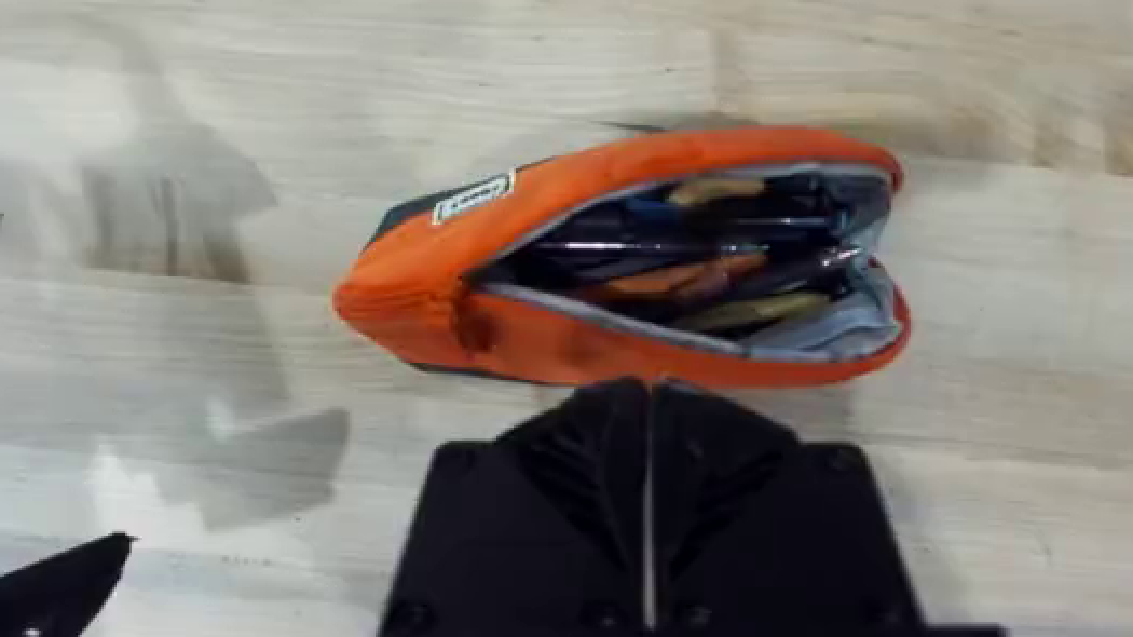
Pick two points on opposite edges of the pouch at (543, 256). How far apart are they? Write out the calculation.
Real span ≈ 20.6 cm
Edges: (361, 256), (870, 256)
Span in the image = 870 - 361 = 509 px
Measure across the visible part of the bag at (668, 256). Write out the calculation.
Real span ≈ 20.6 cm
Edges: (361, 256), (870, 256)
Span in the image = 870 - 361 = 509 px
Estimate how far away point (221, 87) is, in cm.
35.9
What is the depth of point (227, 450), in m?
0.385
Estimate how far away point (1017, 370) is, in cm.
37.2
